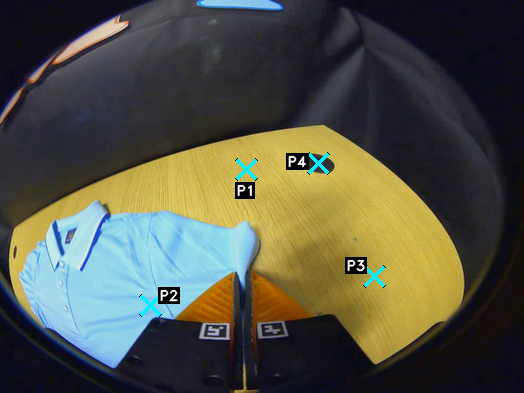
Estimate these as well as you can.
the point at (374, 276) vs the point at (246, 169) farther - the point at (246, 169)
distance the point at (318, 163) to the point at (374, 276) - 21.0 cm
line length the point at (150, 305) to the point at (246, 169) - 23.9 cm
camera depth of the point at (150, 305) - 11.1 cm
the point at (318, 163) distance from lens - 27.6 cm
